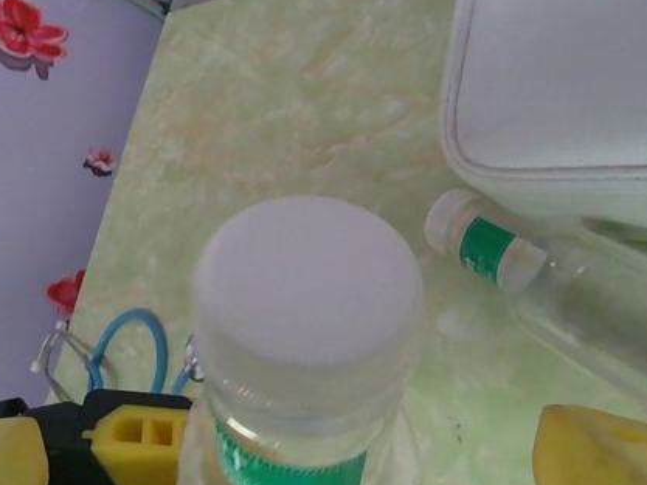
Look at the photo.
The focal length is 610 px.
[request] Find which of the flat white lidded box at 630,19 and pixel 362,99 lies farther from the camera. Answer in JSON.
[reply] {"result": "pixel 362,99"}
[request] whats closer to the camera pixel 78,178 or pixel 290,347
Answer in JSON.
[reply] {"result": "pixel 290,347"}
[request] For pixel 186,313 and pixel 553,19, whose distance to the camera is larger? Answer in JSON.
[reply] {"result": "pixel 186,313"}
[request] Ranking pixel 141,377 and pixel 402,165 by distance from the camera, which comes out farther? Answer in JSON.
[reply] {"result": "pixel 141,377"}
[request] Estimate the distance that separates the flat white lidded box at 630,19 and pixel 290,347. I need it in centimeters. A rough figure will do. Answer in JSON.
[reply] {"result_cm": 26}
